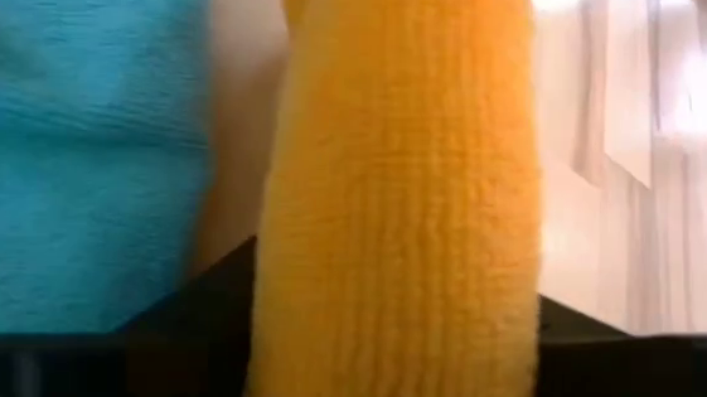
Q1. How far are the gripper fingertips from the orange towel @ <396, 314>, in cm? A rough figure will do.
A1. ~5 cm

